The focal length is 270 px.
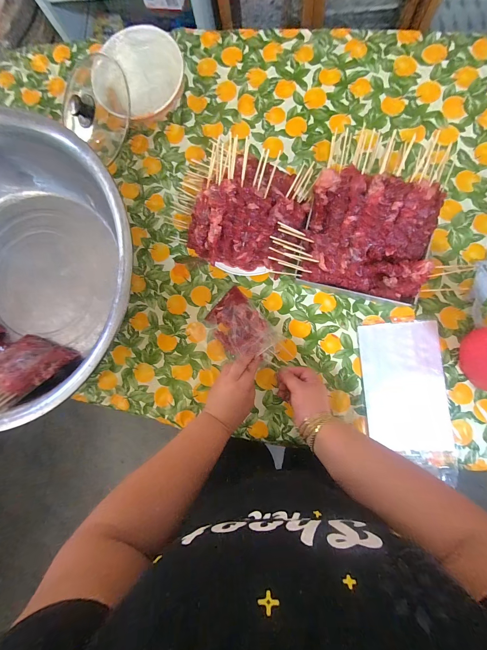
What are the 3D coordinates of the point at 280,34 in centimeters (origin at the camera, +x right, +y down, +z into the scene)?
(8.6, -66.7, 61.7)

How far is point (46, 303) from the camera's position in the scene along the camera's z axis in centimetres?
64.4

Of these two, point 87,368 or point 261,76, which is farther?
point 261,76

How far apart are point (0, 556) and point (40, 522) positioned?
0.705 ft

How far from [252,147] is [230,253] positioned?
28.3cm

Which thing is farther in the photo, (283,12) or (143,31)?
(283,12)

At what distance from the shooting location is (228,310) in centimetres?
59.1

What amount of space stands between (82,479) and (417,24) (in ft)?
7.068

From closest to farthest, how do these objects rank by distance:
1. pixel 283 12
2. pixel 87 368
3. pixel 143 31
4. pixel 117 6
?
pixel 87 368, pixel 143 31, pixel 283 12, pixel 117 6

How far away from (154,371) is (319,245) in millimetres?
443

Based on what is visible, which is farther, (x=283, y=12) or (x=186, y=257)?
(x=283, y=12)

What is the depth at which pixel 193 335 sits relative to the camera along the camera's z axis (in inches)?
23.97

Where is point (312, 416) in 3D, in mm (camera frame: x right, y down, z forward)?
(113, 150, 441)

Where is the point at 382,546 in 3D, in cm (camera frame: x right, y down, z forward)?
(10.2, 16.3, 19.7)

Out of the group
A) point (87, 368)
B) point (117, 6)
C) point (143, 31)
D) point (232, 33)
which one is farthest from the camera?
point (117, 6)

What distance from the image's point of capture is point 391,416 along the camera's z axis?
55.2 centimetres

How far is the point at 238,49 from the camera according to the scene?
62.4 centimetres

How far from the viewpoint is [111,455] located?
4.271ft

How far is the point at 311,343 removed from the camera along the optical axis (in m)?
0.580

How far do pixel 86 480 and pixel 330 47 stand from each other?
1.843 metres

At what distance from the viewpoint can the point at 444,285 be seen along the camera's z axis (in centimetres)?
55.4

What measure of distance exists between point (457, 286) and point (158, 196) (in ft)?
2.229

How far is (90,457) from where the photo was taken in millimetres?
1290
